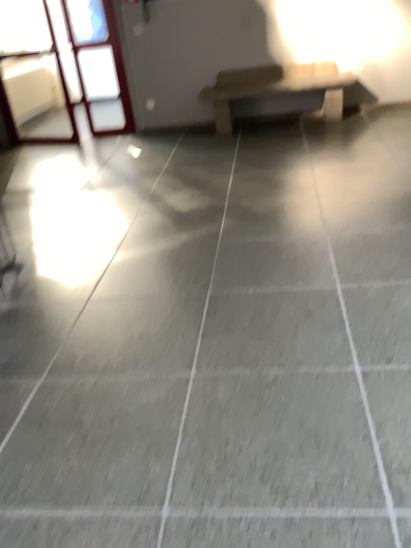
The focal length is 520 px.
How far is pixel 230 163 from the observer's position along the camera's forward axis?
498 cm

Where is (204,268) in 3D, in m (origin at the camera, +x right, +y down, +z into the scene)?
(-0.01, -0.03, 3.10)

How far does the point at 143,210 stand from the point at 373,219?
177cm

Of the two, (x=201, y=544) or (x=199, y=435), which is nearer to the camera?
(x=201, y=544)

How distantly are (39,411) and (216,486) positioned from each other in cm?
86

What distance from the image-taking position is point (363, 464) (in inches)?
66.4

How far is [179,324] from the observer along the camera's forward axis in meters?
2.59

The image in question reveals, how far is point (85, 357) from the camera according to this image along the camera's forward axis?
96.0 inches

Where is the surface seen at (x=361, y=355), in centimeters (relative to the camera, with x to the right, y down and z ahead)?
(67, 35, 219)

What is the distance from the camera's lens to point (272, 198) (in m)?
4.01

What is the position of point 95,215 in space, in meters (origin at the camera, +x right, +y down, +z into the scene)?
(-0.89, -0.47, 4.16)

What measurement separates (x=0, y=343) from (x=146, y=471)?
1.24 meters

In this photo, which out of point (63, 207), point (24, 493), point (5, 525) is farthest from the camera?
point (63, 207)

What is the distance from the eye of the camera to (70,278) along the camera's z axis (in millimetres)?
3206

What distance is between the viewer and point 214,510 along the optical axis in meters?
1.61

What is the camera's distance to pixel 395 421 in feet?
6.04

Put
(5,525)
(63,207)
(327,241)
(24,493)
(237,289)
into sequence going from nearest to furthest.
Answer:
(5,525), (24,493), (237,289), (327,241), (63,207)

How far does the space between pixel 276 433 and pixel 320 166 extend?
3186 millimetres

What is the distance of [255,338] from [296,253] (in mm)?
888

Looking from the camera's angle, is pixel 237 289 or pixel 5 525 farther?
pixel 237 289

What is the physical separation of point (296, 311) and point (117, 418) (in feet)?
3.37

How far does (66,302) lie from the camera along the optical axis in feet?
9.66
